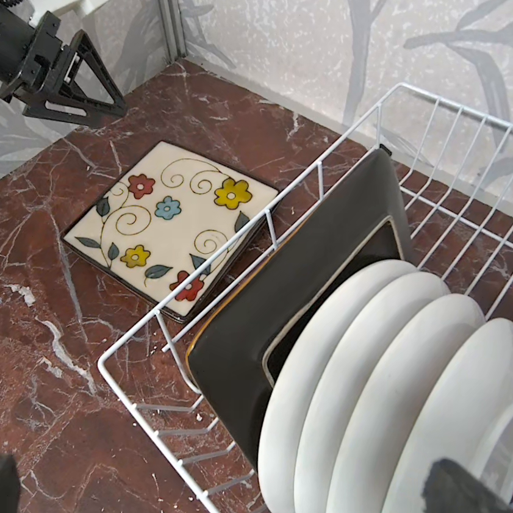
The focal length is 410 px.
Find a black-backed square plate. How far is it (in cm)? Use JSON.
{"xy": [278, 340], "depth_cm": 24.5}
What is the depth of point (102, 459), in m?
0.397
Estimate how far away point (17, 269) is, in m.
0.543
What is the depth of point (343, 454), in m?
0.229
